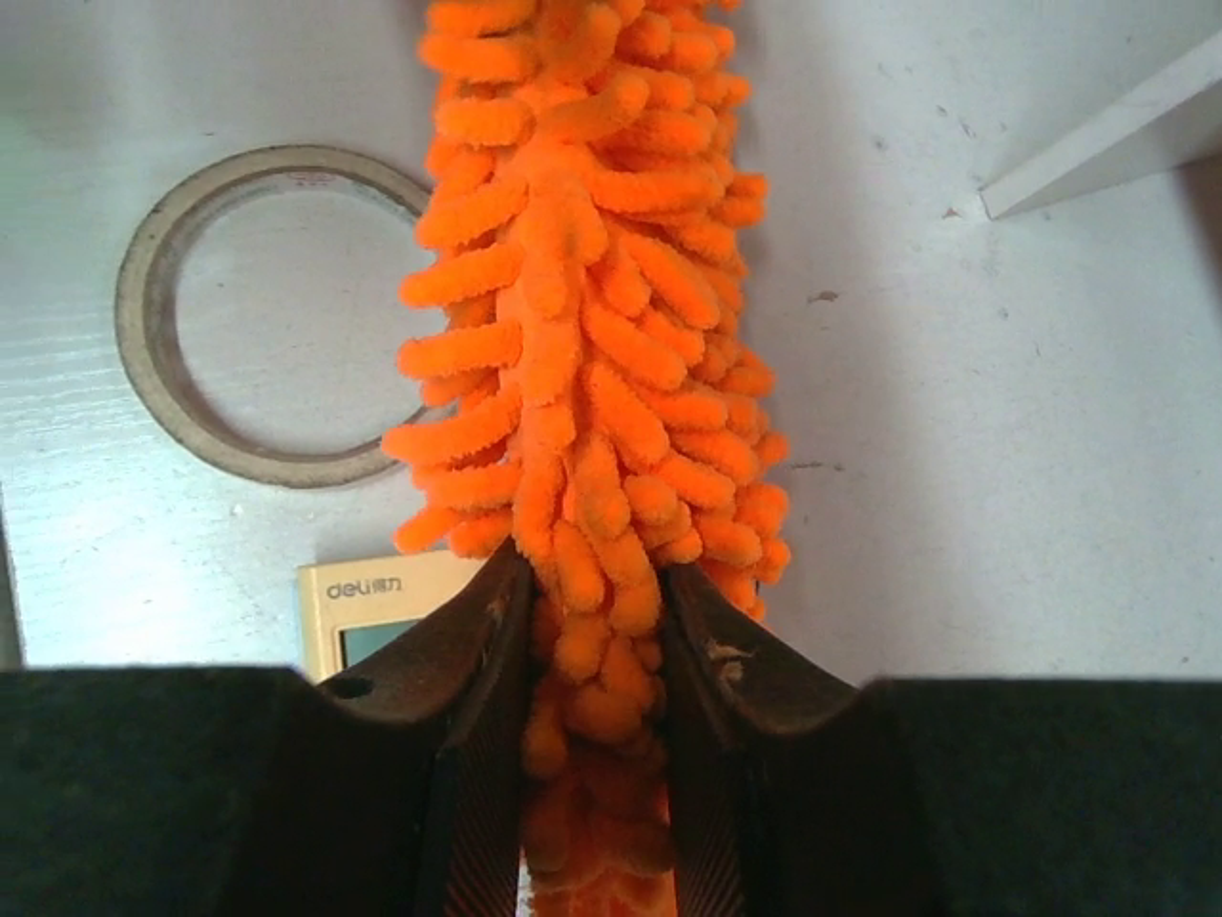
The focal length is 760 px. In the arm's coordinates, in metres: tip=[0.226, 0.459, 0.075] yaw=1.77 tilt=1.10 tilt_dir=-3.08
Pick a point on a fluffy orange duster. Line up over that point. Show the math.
Fluffy orange duster: at (608, 440)
Spot straight below the gripper: (601, 554)
Error right in the image ≈ -0.005 m
Error up in the image ≈ 0.017 m
Image right, in the arm's axes = (cos(yaw), sin(yaw)) = (cos(1.77), sin(1.77)) = (-0.198, 0.980)
Image up, in the arm's axes = (-sin(yaw), cos(yaw)) = (-0.980, -0.198)
Move = error right × image right + error up × image up = -0.005 × (-0.198, 0.980) + 0.017 × (-0.980, -0.198) = (-0.016, -0.008) m
Goal = tip + move = (0.226, 0.459) + (-0.016, -0.008) = (0.210, 0.451) m
Distance to move = √((-0.016)² + (-0.008)²) = 0.018 m
Lined up already (within 0.02 m)? 0.018 < 0.02, so yes
